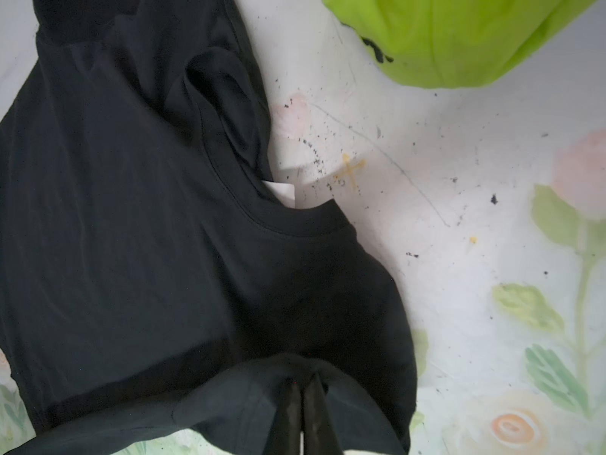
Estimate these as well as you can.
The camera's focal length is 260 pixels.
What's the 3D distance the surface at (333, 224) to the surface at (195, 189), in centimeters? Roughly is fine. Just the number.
12
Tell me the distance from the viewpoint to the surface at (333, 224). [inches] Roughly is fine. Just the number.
7
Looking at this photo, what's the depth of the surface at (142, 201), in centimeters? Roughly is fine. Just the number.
27
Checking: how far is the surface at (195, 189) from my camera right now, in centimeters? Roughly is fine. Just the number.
22
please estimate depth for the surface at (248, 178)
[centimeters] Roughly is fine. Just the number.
21
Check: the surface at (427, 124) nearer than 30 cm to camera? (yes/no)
Yes
